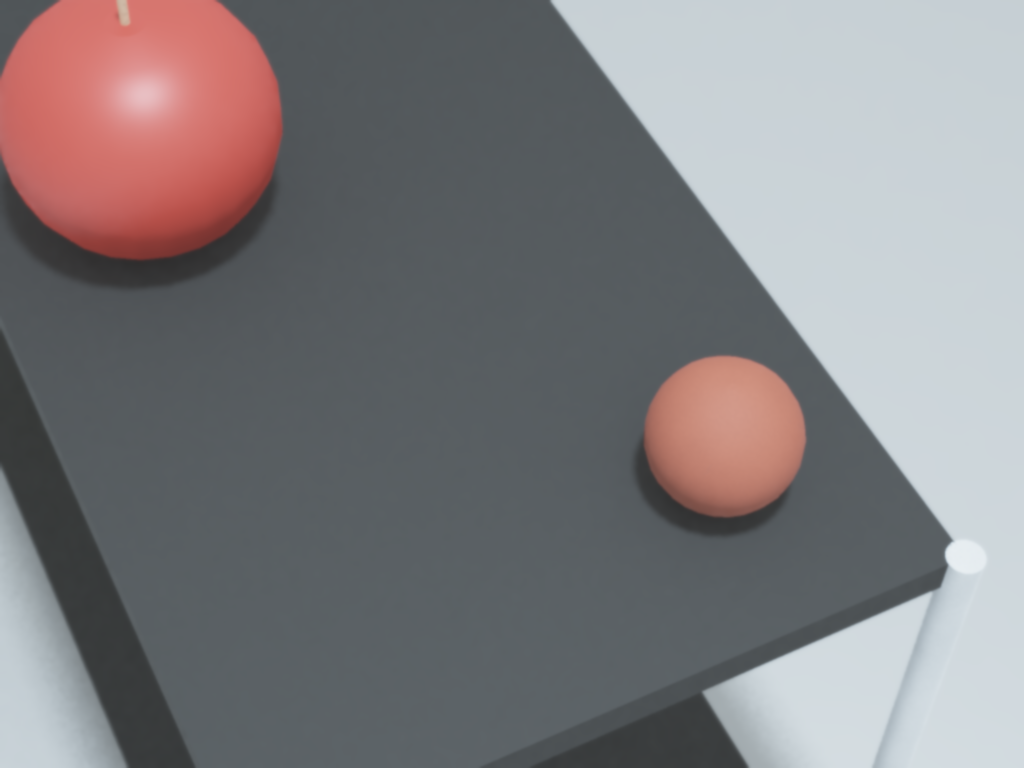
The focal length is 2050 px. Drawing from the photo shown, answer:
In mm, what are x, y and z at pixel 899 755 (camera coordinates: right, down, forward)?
(110, 106, 585)

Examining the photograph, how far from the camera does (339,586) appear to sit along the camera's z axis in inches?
19.83

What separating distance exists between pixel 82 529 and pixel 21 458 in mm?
42

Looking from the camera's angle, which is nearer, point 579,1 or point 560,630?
point 560,630

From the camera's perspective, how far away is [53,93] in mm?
519

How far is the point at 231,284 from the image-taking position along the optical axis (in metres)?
0.56

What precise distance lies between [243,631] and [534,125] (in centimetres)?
18.8

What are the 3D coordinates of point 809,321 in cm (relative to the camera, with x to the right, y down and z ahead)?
(12.3, -2.6, 85.2)

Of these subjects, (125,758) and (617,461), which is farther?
(125,758)

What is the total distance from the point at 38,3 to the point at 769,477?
285 mm

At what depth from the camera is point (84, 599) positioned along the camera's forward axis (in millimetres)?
747

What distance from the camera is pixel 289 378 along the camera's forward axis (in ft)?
1.78

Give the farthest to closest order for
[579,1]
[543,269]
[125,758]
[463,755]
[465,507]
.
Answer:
[579,1]
[125,758]
[543,269]
[465,507]
[463,755]

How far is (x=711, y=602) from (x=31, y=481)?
36.0 centimetres

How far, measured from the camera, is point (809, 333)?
0.85 metres

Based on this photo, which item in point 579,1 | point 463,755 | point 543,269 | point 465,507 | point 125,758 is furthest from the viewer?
point 579,1

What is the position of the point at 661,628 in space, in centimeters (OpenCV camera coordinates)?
(3.6, 5.9, 49.9)

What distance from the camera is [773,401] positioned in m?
0.50

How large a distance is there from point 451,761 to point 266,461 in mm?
98

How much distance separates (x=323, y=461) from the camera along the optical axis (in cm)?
52.7

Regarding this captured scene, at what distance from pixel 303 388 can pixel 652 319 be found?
0.10 m

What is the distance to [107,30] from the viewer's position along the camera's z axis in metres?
0.52

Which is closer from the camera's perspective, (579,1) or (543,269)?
(543,269)
